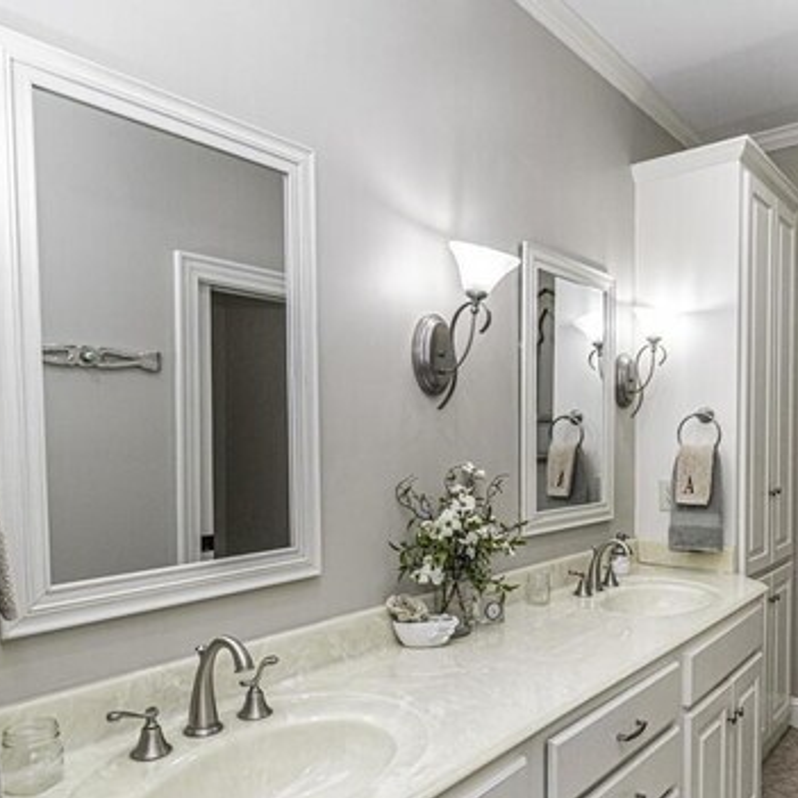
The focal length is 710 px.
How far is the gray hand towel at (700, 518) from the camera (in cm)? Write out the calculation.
Opposite edges: (692, 444), (692, 552)
Real size ~ 40.5 cm
Size in the image = 552 - 444 = 108 px
Distance = focal length * real size / size in the image = 710 * 40.5 / 108 = 266.2 cm
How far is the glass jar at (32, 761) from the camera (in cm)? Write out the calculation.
Opposite edges: (32, 717), (32, 795)
Real size ~ 11.2 cm
Size in the image = 795 - 717 = 78 px
Distance = focal length * real size / size in the image = 710 * 11.2 / 78 = 101.9 cm
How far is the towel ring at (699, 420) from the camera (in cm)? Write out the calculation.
Opposite edges: (674, 433), (722, 433)
Real size ~ 17.9 cm
Size in the image = 722 - 674 = 48 px
Distance = focal length * real size / size in the image = 710 * 17.9 / 48 = 264.8 cm
